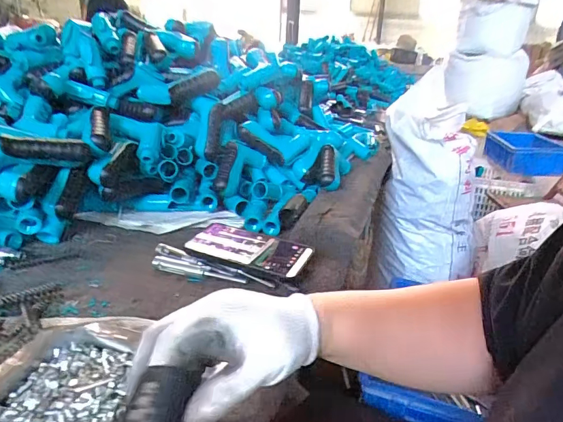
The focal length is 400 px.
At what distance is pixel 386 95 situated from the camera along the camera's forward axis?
94.36 inches

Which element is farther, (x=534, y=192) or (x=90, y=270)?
(x=534, y=192)

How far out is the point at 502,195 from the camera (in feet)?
6.813

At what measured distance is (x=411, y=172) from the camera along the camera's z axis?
1014mm

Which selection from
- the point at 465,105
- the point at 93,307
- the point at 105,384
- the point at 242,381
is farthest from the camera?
the point at 465,105

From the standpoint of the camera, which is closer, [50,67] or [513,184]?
[50,67]

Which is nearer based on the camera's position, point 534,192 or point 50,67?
point 50,67

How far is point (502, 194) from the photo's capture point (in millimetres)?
2078

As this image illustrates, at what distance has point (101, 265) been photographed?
0.559 meters

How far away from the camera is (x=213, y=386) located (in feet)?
0.773

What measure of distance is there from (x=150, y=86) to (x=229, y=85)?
0.539ft

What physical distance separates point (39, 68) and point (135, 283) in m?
0.567

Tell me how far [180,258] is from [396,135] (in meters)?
0.718

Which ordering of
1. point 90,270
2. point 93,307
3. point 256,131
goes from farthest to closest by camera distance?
1. point 256,131
2. point 90,270
3. point 93,307

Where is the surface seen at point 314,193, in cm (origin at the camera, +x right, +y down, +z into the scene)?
(6.2, -3.3, 75.7)

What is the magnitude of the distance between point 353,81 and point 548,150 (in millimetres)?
1281

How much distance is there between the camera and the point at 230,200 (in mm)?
720

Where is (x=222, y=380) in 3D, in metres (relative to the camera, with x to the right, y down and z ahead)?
(-0.034, 0.099, 0.239)

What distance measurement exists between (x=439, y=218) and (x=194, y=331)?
2.882 ft

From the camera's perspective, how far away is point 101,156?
649 mm

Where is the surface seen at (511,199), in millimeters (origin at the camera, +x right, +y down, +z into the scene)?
(1233, -60, 2066)

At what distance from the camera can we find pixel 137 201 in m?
0.727

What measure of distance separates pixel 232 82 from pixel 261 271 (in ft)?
1.785
